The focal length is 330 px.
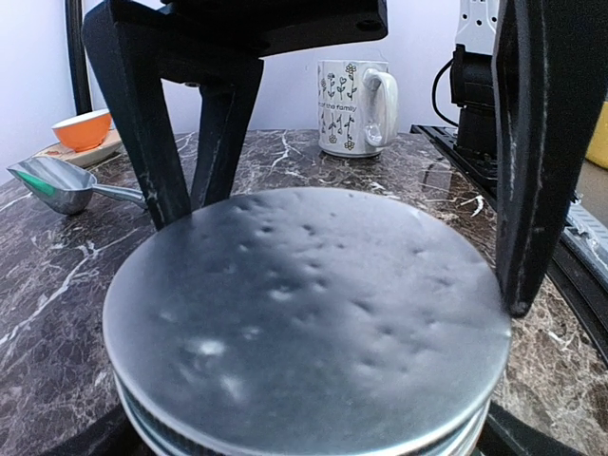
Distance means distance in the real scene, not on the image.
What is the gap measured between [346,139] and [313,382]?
362 mm

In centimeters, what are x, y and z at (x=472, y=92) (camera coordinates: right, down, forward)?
(21.0, -16.3, 32.8)

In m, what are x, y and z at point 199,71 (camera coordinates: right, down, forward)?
(-0.030, -0.049, 0.092)

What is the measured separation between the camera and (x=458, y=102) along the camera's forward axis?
35.4 cm

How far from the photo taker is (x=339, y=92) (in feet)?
1.16

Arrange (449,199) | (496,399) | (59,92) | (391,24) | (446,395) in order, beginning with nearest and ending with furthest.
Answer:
(446,395) → (496,399) → (449,199) → (391,24) → (59,92)

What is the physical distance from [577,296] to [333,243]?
198 millimetres

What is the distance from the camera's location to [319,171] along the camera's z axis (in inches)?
13.80

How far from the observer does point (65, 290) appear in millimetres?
178

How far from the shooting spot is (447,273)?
0.204 ft

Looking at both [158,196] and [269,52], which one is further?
[269,52]

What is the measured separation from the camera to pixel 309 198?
0.09 metres

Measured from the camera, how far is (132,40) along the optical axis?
0.214ft

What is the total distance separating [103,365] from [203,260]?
0.374 feet

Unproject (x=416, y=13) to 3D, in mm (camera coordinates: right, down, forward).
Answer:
(223, -402, 490)

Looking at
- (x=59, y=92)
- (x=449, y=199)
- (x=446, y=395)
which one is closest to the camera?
(x=446, y=395)

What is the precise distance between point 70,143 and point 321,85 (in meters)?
0.42

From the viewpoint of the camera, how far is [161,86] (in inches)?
2.96

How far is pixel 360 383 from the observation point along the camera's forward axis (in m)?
0.04

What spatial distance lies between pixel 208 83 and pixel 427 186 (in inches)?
10.49

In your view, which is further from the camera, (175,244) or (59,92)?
(59,92)

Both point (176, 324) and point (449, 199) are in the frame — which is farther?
point (449, 199)

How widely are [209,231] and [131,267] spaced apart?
0.02m
